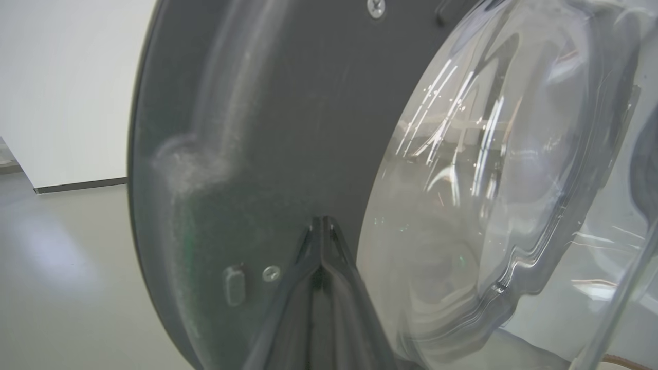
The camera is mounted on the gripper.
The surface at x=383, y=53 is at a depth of 0.102 metres.
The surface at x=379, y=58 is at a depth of 0.102 metres.
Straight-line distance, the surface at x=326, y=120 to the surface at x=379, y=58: 0.033 metres.
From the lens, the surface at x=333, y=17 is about 0.089 metres away.
